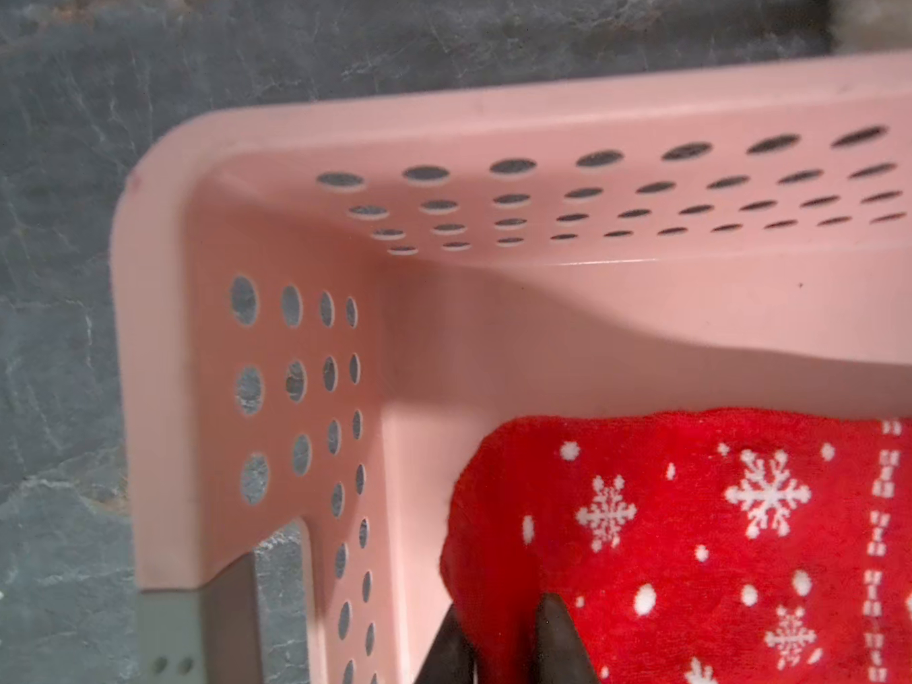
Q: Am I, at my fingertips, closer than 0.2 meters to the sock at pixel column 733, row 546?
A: Yes.
